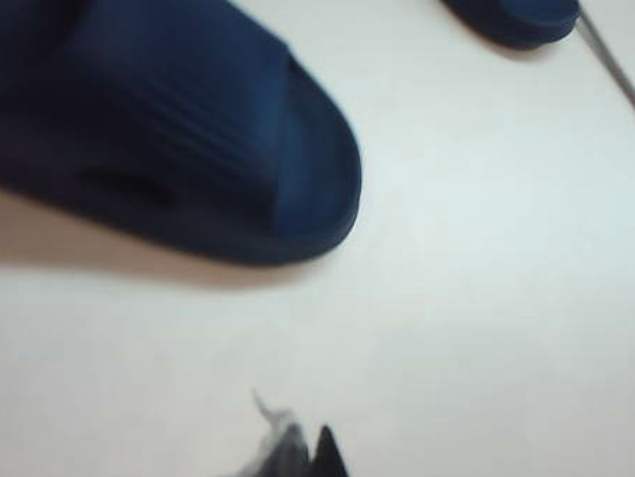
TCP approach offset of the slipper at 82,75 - 5 in
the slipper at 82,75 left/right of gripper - left
